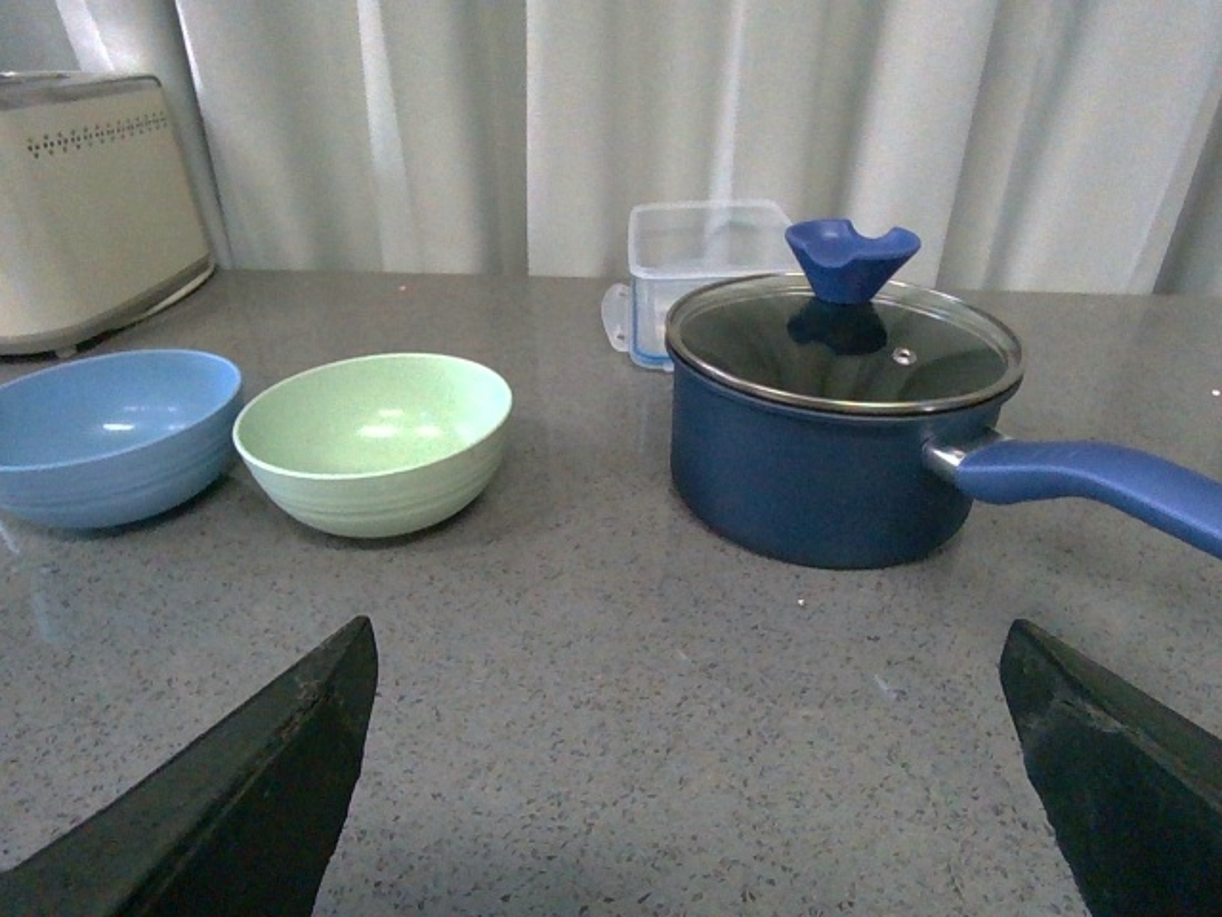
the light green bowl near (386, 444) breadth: 12.4 centimeters.
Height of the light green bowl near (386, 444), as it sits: 5.6 centimeters.
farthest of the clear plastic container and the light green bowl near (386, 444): The clear plastic container.
